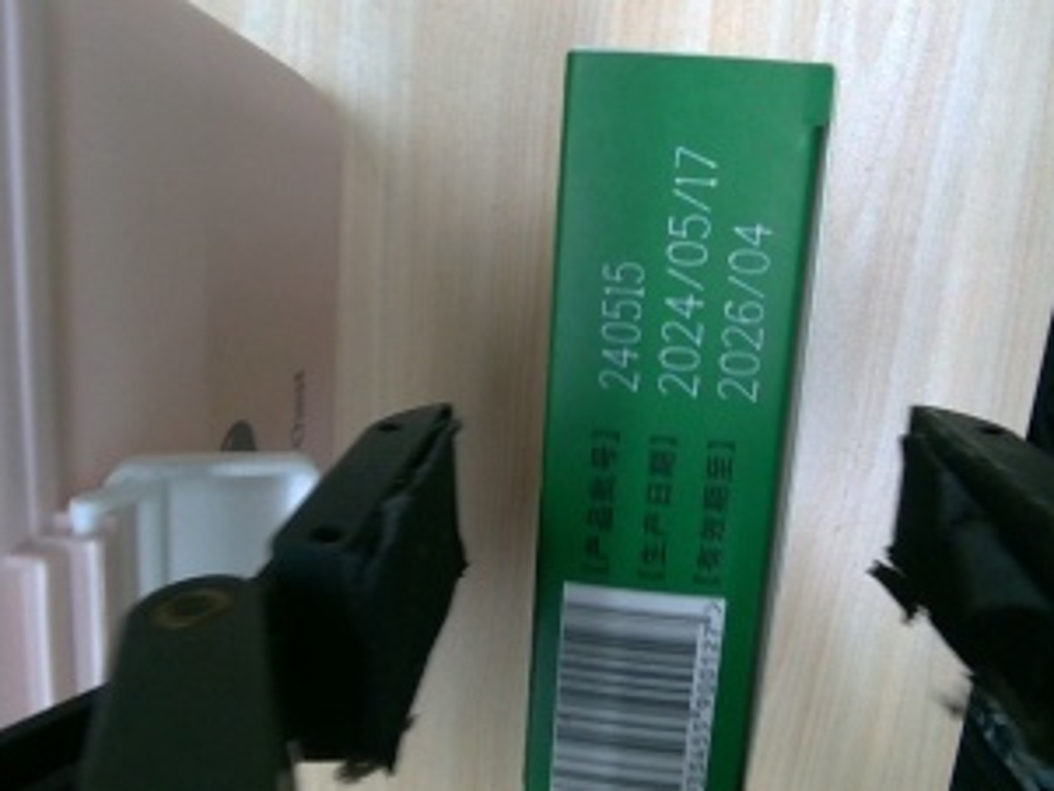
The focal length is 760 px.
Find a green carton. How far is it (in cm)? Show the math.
Pixel: (691, 131)
Edges: (547, 437), (781, 452)
Apparent size = √((781 − 547)² + (452 − 437)²) = 234 px
Actual size ≈ 2.8 cm
Distance = focal length × actual size / apparent size = 760 × 2.8 / 234 = 9.1 cm
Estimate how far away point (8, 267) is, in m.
0.10
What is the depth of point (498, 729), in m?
0.25
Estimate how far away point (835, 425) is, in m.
0.22
